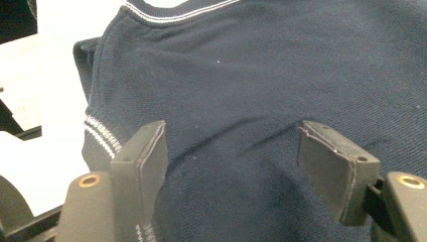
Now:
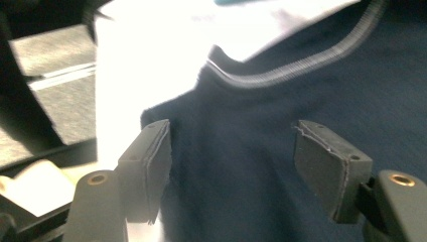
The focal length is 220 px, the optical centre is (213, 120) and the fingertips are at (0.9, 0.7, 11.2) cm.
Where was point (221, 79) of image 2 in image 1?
[142, 19]
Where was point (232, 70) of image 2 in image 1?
[153, 13]
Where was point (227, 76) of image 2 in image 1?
[149, 17]
